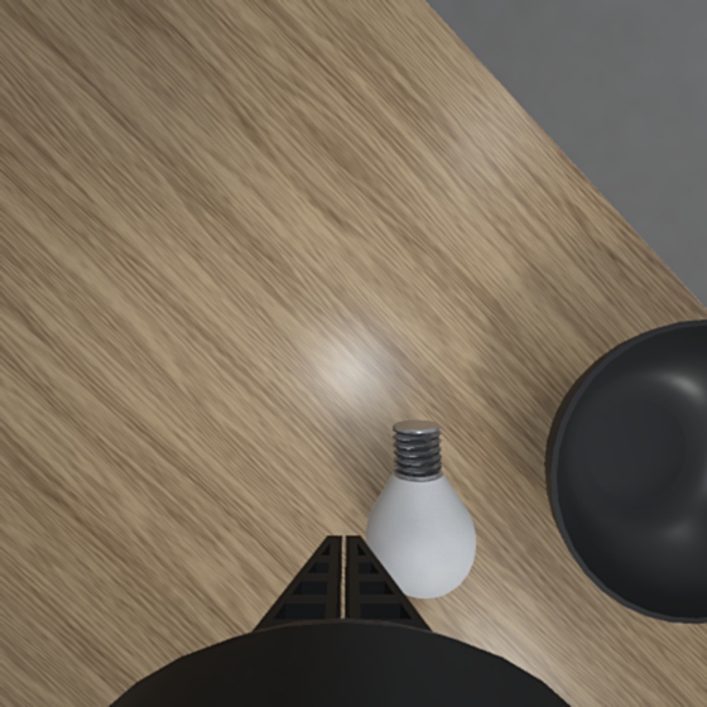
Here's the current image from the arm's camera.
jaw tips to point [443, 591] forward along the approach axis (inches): 2.3
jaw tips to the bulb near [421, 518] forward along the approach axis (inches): 2.6
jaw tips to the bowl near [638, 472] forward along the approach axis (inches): 4.5
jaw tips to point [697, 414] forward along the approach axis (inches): 4.8
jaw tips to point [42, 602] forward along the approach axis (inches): 3.7
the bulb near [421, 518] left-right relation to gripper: right
